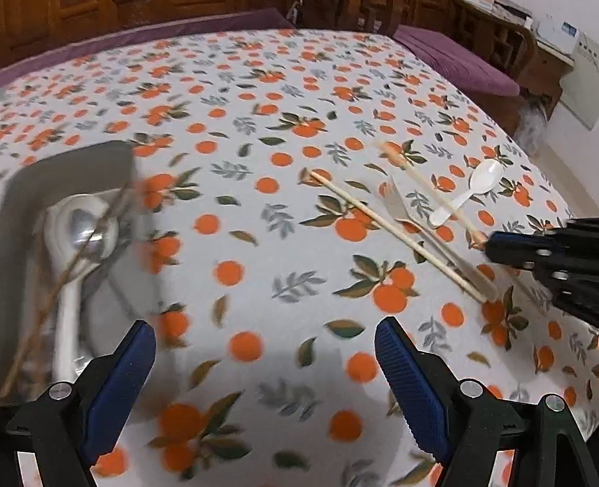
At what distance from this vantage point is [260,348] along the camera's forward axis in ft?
0.666

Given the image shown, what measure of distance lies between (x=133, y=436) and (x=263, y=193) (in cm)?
21.8

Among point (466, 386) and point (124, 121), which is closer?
point (466, 386)

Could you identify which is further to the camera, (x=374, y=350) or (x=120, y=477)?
(x=374, y=350)

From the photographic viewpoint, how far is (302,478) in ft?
0.511

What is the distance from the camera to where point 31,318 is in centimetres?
18.0

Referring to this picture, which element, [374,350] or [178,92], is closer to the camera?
[374,350]

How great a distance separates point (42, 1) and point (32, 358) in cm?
135.8

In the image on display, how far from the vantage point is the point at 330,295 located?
9.16 inches

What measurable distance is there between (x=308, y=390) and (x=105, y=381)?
0.140 meters

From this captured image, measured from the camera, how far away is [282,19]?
95.5 centimetres

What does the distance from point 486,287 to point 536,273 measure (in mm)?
87

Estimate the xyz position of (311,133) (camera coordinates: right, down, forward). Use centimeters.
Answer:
(1.4, -12.1, 34.8)

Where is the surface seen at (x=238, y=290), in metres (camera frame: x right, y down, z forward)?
(-0.042, 0.033, 0.226)

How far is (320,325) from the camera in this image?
21.8cm

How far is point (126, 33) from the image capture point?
2.761 feet

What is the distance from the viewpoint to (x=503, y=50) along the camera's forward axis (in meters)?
0.975

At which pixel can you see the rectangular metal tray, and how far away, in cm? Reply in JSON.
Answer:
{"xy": [1, 247], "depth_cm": 16.9}
